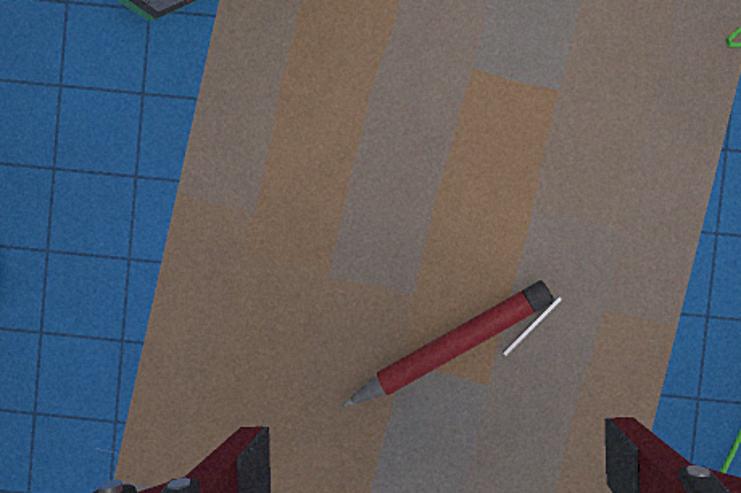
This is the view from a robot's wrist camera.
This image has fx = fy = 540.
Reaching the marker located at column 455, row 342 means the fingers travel 0.011 meters right, 0.004 meters up and 0.142 meters forward.
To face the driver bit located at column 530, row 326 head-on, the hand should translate 0.056 meters right and 0.011 meters up.
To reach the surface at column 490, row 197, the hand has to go right.
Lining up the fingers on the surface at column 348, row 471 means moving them 0.051 meters left and 0.076 meters down.
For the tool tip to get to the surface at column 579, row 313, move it 0.085 meters right, 0.018 meters up and 0.155 meters forward.
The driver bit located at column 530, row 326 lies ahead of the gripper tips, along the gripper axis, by 0.152 meters.
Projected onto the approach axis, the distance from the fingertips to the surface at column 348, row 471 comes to 0.160 meters.
